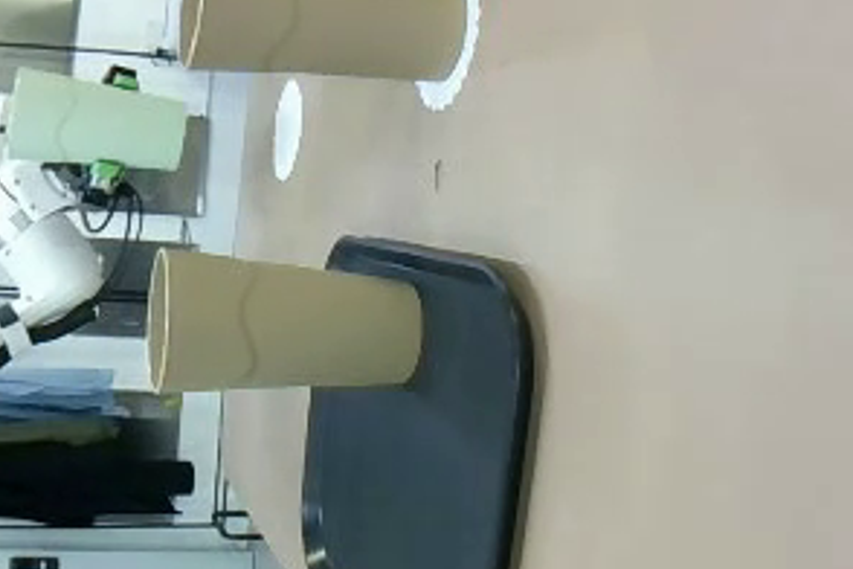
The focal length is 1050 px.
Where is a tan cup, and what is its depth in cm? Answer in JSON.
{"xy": [277, 320], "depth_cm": 59.7}
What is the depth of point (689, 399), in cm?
38.1
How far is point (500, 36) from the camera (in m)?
0.537
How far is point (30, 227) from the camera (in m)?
1.097
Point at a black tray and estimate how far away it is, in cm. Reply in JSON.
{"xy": [419, 480], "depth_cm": 62.3}
